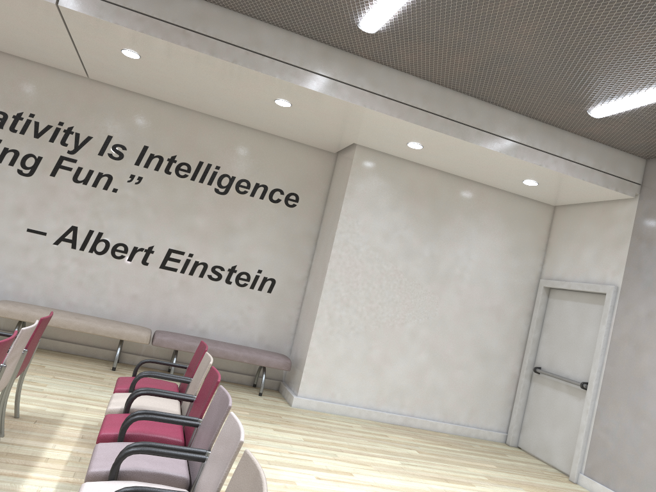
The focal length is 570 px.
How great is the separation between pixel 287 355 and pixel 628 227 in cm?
477

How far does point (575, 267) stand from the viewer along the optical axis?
302 inches

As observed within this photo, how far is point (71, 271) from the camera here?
7335 mm

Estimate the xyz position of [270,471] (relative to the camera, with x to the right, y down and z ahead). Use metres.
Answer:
(-0.48, 1.87, 4.70)

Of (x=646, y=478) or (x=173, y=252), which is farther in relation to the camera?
(x=173, y=252)

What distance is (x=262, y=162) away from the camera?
26.4ft

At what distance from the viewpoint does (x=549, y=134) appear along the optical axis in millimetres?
6570

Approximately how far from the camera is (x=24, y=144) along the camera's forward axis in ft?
23.5

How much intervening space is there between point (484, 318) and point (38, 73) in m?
6.78

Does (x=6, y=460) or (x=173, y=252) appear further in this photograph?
(x=173, y=252)

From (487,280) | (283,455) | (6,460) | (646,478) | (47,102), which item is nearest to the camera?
(6,460)

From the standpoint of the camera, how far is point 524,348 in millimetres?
8260

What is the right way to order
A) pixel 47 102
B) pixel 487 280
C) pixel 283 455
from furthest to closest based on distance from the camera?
pixel 487 280
pixel 47 102
pixel 283 455

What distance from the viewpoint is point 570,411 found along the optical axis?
7.22 m

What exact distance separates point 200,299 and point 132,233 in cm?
127

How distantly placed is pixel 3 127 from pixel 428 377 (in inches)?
252

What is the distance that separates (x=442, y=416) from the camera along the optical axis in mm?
7885

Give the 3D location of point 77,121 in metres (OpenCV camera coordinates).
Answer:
(-3.24, -1.62, 7.35)

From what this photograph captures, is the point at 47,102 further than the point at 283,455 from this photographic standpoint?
Yes

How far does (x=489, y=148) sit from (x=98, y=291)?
5210 mm

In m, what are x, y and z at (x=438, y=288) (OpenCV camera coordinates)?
(1.53, 0.58, 7.87)

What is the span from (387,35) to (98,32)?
2.82 metres

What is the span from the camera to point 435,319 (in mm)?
7853
